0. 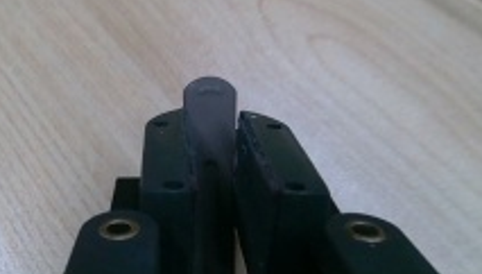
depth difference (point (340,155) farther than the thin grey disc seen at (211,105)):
3.4 cm.
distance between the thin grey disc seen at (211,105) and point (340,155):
4.7 cm.
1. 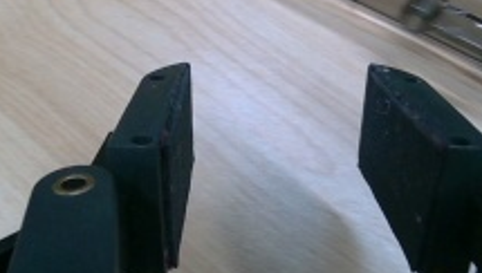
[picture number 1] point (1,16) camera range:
16.0 cm.
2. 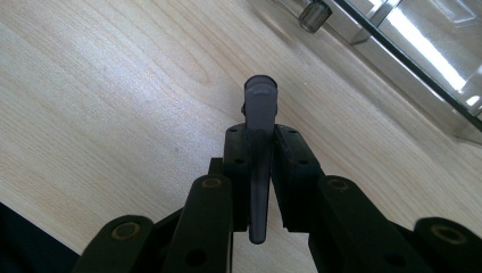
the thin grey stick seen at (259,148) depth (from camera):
9.3 cm.
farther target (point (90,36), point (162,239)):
Point (90,36).
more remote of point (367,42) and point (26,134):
Point (26,134).
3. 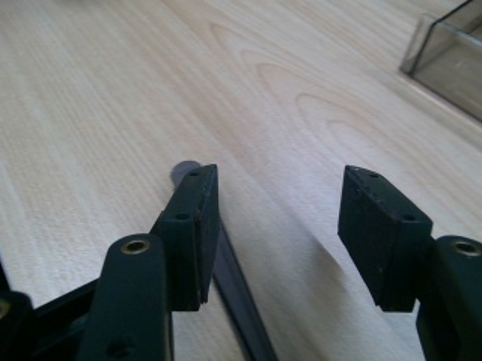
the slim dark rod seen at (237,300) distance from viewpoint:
10.7 cm.
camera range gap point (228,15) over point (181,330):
9.4 cm.
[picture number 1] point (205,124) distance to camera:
13.7 cm.
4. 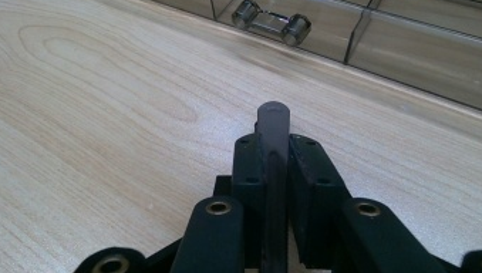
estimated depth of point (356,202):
7.1 cm.
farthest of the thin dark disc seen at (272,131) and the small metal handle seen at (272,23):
The small metal handle.
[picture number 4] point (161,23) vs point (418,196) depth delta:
6.3 cm.
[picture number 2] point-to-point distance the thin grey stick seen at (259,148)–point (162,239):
4.6 cm.
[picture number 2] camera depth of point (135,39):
12.3 cm.
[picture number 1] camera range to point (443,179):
7.2 cm.
